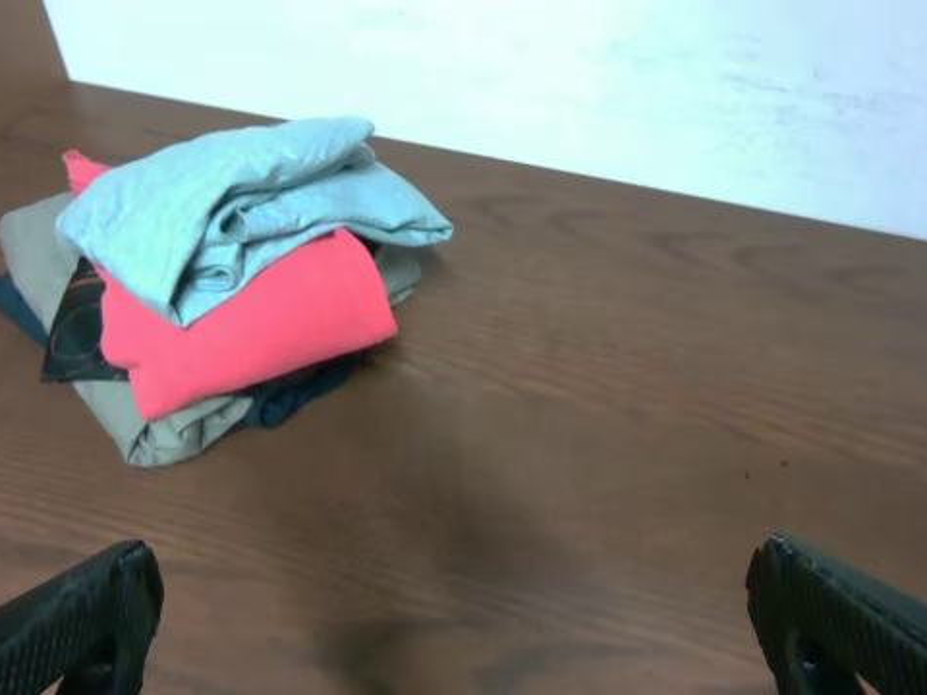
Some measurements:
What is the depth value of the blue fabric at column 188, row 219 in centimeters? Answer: 37.0 cm.
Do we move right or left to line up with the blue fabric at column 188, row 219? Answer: Left.
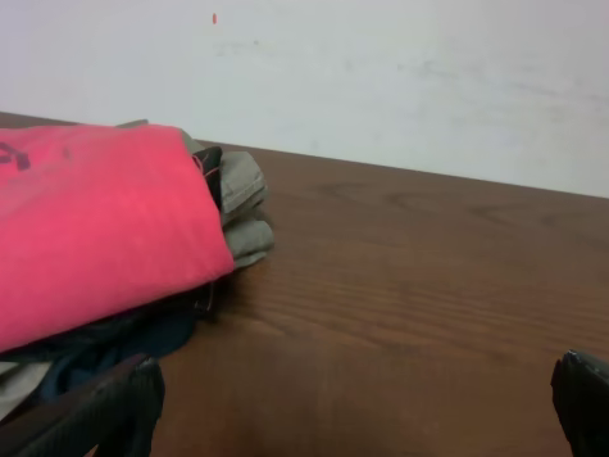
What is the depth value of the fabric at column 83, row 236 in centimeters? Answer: 20.6 cm.
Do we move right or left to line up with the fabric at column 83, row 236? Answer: Left.
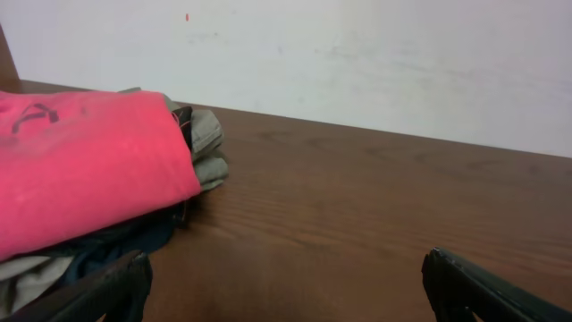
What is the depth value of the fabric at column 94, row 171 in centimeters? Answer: 20.6 cm.
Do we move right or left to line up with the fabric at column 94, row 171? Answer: Left.
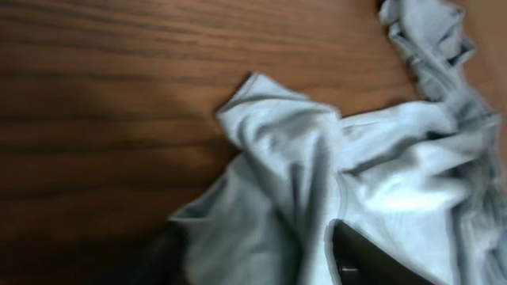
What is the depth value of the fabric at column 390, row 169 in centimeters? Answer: 18.5 cm.
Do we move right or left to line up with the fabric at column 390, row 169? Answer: Right.
